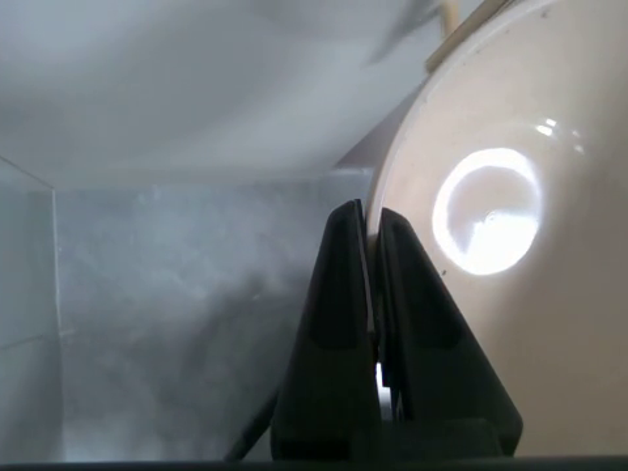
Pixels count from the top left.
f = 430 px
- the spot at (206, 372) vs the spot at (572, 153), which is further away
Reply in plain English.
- I'd go with the spot at (206, 372).
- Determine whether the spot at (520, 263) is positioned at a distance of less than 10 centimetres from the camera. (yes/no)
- No
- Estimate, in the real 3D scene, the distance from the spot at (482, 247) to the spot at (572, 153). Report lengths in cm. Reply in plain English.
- The distance is about 5.3 centimetres.
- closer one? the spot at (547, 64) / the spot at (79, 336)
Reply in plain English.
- The spot at (547, 64) is closer.
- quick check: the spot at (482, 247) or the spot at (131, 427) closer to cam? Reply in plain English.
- Pretty sure it's the spot at (482, 247).
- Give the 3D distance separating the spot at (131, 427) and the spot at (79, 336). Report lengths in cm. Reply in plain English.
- Close to 17.0 centimetres.
